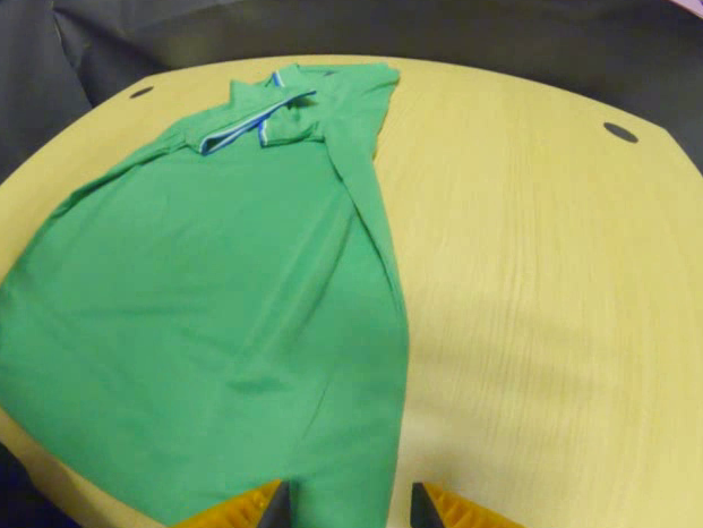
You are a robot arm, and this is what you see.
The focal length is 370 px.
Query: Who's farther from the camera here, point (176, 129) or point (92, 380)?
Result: Point (176, 129), by depth.
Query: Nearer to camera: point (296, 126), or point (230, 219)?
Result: Point (230, 219) is closest.
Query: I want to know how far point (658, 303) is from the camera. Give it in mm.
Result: Estimated at 194 millimetres.
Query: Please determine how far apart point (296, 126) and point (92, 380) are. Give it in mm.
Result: My estimate is 300 millimetres.
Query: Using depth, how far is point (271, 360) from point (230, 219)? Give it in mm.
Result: Roughly 130 millimetres in a straight line.
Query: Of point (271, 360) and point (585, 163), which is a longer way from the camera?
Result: That would be point (585, 163).
